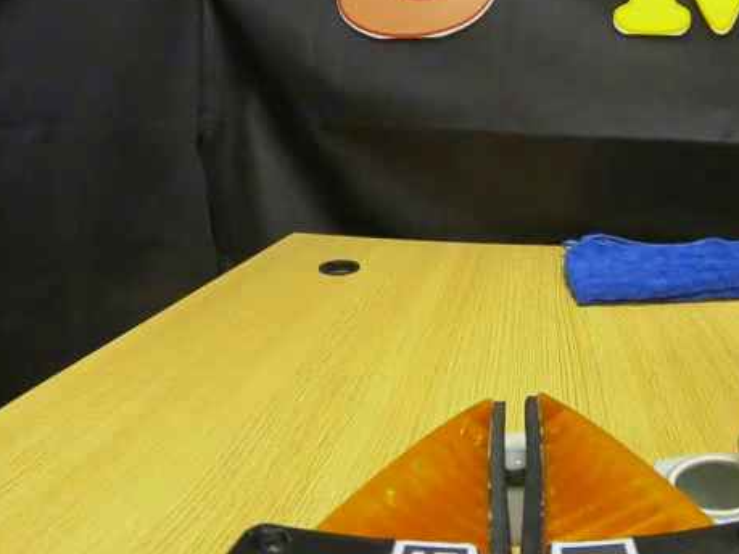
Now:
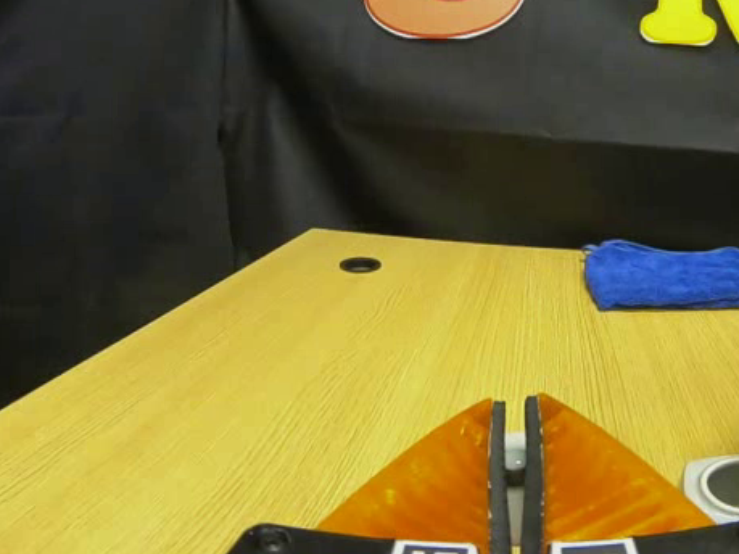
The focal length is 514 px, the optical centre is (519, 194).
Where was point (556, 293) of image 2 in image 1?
[535, 290]
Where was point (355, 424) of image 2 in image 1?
[327, 425]
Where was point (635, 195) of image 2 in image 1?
[614, 189]
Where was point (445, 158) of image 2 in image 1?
[422, 158]
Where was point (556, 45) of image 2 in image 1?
[529, 40]
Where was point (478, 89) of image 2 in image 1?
[453, 87]
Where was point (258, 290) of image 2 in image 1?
[237, 295]
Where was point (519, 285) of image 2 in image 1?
[497, 283]
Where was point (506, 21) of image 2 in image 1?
[478, 18]
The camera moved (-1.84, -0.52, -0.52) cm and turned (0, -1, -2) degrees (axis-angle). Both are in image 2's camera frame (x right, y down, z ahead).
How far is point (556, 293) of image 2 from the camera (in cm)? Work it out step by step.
Same point in image 1: (535, 290)
Lens distortion: too large to triangulate
Depth ≈ 56.5 cm
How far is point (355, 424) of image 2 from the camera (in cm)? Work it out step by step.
Same point in image 1: (327, 425)
Lens distortion: too large to triangulate
Depth ≈ 29.9 cm
